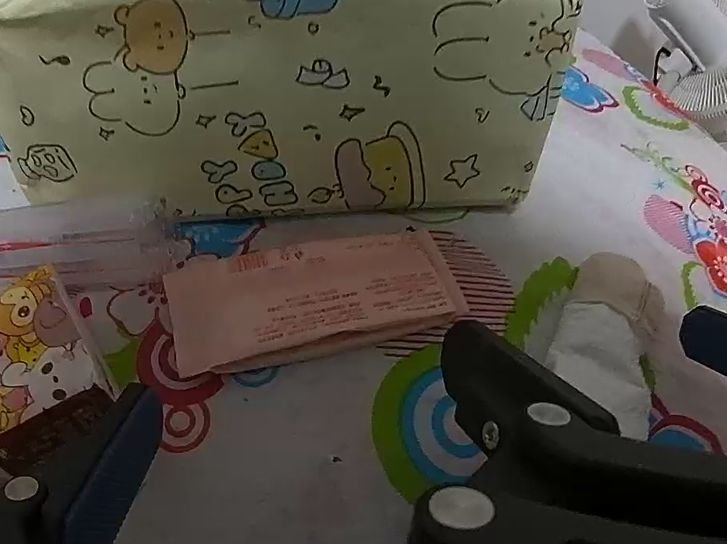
[request] A tray lid slides in from the camera's right side. Which is hidden first: the cartoon-printed packet at <3, 363> or the flat pink packet at <312, 300>?
[reply] the flat pink packet
[request] In a mirror-image copy of the picture, is the cartoon-printed packet at <3, 363> farther left than the flat pink packet at <312, 300>?
[reply] no
